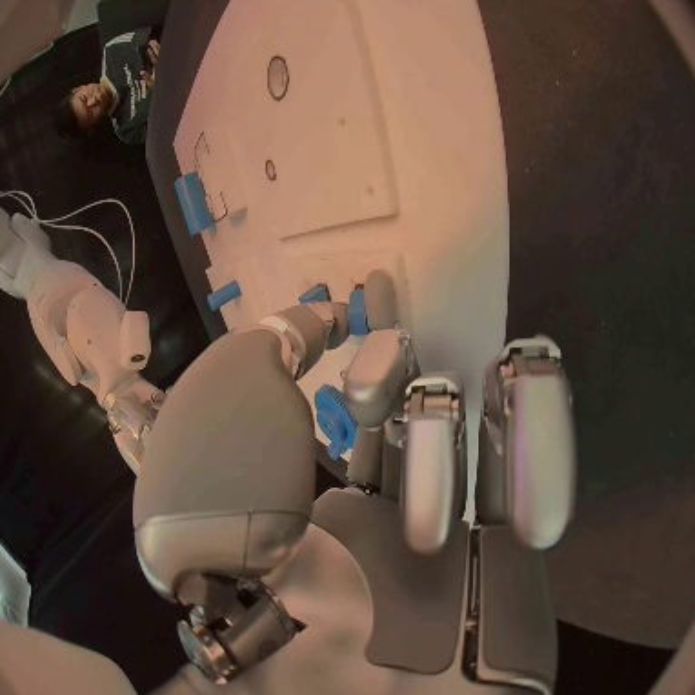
The image puts the point at (x=211, y=228) at a depth of 28.3 centimetres.
When the point at (x=313, y=381) and the point at (x=435, y=292) are compared by distance to the camera, the closer is the point at (x=435, y=292).
Seen from the camera, the point at (x=299, y=288) lies at a depth of 19.8 centimetres.
Relative to the camera, the point at (x=150, y=262) sits at a depth of 80.7 centimetres.
From the viewpoint of this photo, the point at (x=453, y=159) is 8.8 centimetres away.
The point at (x=264, y=217) sits 18.9 centimetres from the camera.
